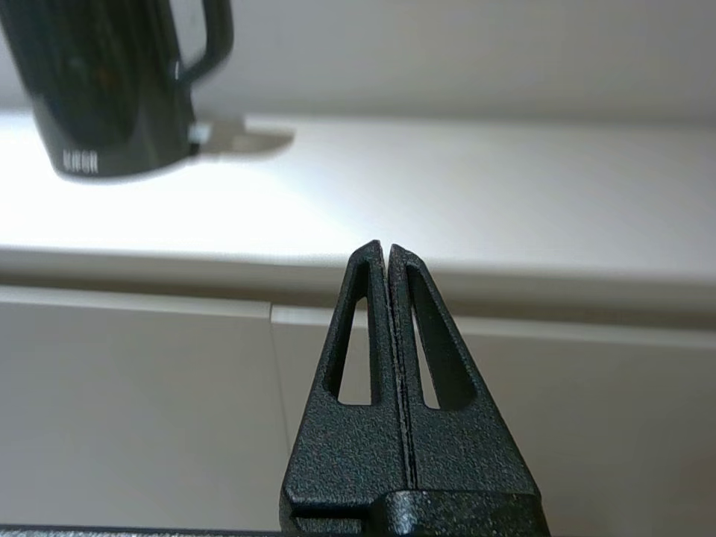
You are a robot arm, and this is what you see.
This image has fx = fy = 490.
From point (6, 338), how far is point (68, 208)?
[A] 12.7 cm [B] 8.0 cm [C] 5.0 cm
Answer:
A
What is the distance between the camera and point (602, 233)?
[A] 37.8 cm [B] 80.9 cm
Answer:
A
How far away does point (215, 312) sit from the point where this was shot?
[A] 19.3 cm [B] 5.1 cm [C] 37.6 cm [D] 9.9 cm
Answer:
C
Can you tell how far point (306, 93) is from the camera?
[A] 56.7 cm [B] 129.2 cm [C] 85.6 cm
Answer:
A
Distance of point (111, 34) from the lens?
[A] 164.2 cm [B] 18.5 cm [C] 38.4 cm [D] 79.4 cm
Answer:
C
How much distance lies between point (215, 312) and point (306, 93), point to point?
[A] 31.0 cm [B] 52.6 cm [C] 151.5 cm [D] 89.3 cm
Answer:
A
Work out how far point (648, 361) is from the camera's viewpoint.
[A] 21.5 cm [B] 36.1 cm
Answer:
B
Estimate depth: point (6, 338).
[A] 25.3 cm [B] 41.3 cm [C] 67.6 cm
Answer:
B
